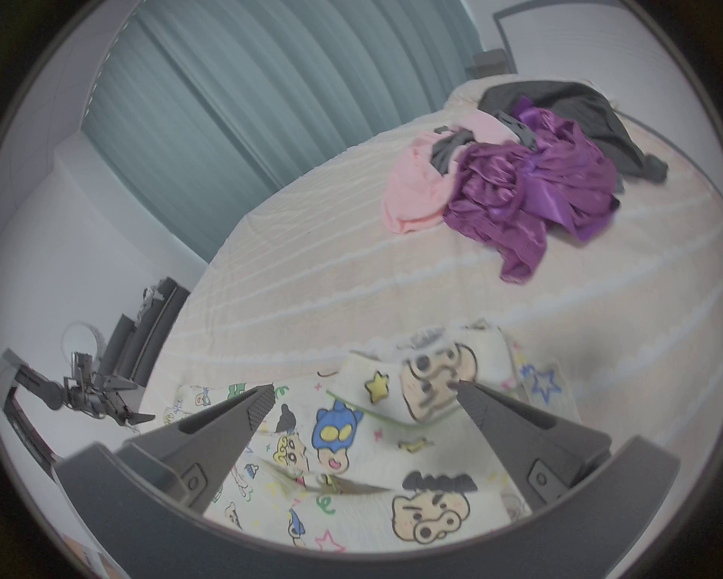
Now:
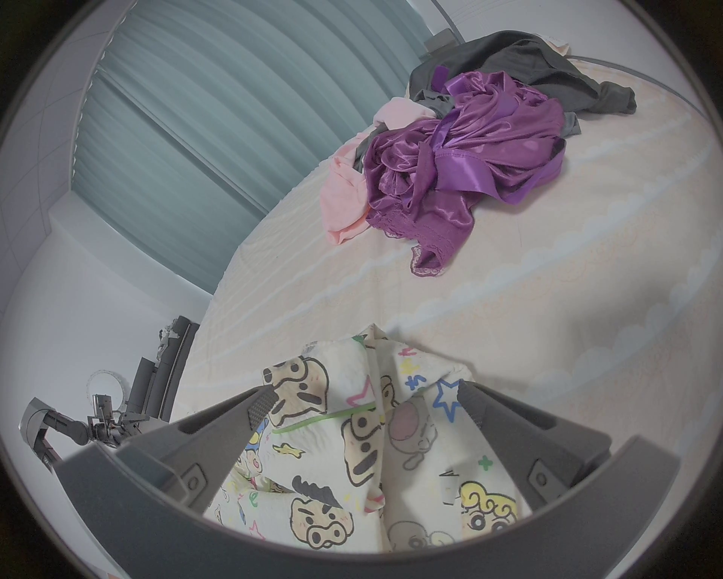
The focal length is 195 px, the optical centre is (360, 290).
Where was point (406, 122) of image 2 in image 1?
[497, 140]
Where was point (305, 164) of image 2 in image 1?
[328, 144]
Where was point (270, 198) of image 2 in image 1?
[286, 172]
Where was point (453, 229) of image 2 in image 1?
[533, 247]
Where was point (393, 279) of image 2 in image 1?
[478, 279]
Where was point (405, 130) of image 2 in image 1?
[501, 149]
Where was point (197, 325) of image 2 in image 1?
[185, 289]
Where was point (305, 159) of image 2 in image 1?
[329, 139]
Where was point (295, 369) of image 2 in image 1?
[451, 356]
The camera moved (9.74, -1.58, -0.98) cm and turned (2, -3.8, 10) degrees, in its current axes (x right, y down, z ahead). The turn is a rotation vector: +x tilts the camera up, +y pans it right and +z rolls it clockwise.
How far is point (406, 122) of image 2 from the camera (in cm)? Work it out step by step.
Same point in image 1: (497, 140)
Lens distortion: too large to triangulate
Depth ≈ 18.5 cm
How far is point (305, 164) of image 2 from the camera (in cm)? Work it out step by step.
Same point in image 1: (328, 144)
Lens distortion: too large to triangulate
Depth ≈ 120.4 cm
